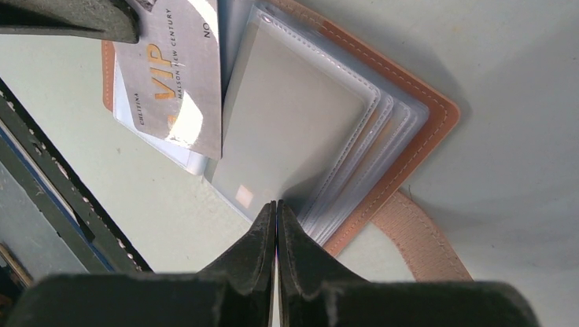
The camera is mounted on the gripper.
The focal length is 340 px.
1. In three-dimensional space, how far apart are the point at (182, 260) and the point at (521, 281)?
22.0 cm
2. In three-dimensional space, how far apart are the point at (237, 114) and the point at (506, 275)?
12.4 cm
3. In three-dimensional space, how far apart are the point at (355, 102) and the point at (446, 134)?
3.3 cm
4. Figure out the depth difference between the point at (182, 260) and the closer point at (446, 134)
14.6 cm
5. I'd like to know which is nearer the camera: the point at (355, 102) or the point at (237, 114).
the point at (355, 102)
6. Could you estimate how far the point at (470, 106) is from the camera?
11.3 cm
